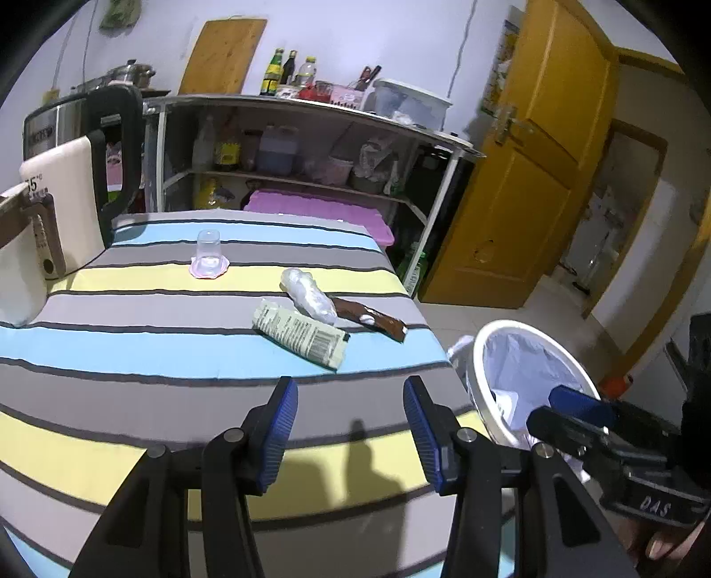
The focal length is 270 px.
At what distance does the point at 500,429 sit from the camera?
0.199 metres

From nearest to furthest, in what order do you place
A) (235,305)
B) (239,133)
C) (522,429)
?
(235,305)
(522,429)
(239,133)

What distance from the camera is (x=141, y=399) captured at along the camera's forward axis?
0.473 ft

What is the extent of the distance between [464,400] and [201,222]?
397 mm

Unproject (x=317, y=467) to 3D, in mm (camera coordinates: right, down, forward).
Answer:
(-23, 100, 152)

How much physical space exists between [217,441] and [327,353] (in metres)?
0.140

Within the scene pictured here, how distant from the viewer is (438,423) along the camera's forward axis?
0.083 meters

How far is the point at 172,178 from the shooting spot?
78.3cm

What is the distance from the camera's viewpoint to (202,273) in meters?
0.260

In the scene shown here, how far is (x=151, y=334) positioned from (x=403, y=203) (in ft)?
4.098

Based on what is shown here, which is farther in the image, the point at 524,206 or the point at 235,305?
the point at 524,206

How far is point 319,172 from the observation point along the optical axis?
40.60 inches

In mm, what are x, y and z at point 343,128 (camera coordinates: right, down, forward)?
(-41, -842, 1057)

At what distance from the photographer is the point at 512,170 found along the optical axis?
874 millimetres

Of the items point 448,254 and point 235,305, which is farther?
point 448,254

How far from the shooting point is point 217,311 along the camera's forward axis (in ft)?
0.753

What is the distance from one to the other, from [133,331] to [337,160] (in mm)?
1059
